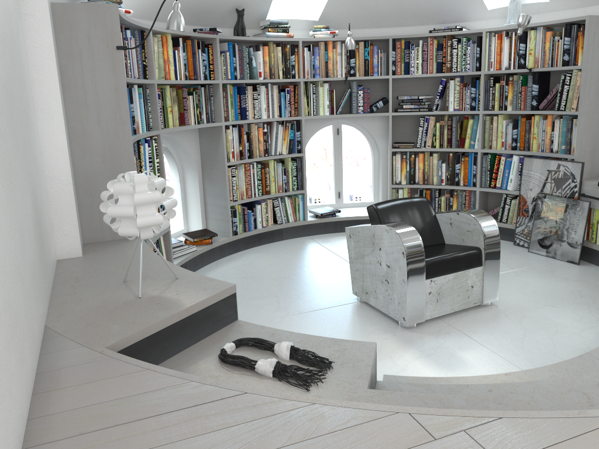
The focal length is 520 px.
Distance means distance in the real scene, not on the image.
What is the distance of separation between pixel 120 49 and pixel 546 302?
129 inches

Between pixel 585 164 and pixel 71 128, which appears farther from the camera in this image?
pixel 585 164

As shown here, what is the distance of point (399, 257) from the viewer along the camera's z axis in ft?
10.8

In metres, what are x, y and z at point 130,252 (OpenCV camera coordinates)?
(-0.94, 0.24, 2.89)

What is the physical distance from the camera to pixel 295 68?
5250 millimetres

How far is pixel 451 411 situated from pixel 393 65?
449 centimetres

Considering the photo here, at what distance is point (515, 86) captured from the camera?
16.1ft

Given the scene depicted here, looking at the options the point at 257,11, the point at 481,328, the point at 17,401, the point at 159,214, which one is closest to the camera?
the point at 17,401

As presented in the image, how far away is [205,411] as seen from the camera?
1.41m

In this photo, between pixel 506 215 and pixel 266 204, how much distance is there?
2415mm

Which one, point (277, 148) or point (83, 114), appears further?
point (277, 148)

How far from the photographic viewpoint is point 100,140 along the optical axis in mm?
3025

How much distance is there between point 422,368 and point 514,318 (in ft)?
3.13

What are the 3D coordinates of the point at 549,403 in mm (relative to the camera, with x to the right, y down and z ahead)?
(810, 631, 1679)

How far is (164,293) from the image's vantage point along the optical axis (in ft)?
7.47

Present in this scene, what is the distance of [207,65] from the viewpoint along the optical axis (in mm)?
4682

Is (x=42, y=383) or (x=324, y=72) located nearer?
(x=42, y=383)

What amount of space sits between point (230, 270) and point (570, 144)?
321 cm

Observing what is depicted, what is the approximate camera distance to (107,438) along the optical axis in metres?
1.32

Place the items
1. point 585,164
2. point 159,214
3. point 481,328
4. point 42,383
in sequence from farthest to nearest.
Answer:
point 585,164, point 481,328, point 159,214, point 42,383

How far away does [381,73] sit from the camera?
5.37 metres

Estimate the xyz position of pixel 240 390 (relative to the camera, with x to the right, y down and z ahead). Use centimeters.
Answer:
(-17, 53, 151)

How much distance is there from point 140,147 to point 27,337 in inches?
87.4
